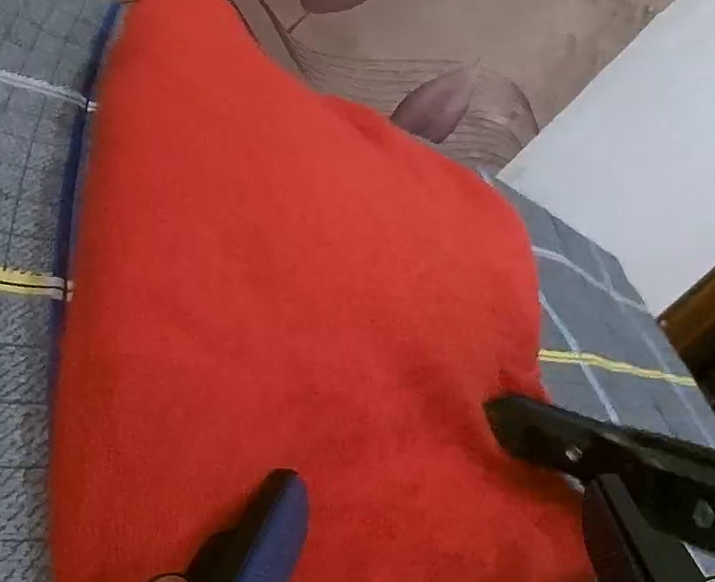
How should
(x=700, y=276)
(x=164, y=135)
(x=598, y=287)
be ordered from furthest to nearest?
(x=700, y=276)
(x=598, y=287)
(x=164, y=135)

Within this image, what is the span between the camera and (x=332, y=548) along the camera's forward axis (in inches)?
4.44

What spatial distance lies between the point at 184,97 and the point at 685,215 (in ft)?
2.088

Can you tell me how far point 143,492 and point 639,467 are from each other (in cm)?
13.7

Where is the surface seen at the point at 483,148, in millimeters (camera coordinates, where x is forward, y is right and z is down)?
(443, 103, -122)

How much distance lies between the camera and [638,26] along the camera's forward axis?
0.368 meters

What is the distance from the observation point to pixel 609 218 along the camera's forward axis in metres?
0.559

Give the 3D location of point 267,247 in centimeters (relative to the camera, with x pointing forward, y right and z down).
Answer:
(14.6, -2.4, -1.2)

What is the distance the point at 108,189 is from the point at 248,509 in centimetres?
8.5

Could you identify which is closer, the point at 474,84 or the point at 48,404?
the point at 48,404

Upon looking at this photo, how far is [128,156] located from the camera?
134 mm

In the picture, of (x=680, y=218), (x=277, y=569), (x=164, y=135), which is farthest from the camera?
(x=680, y=218)

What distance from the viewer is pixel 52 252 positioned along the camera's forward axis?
149mm

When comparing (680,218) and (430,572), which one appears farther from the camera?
(680,218)

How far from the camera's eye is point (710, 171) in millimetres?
544

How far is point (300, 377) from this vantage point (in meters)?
0.133

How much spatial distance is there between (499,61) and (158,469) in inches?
14.79

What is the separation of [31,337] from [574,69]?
0.422 m

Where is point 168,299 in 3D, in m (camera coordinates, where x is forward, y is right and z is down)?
(0.120, -0.043, 0.001)

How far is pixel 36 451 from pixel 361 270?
4.12 inches

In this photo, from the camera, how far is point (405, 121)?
1.326ft

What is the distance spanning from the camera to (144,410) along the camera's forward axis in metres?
0.103

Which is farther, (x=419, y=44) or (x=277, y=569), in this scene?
(x=419, y=44)
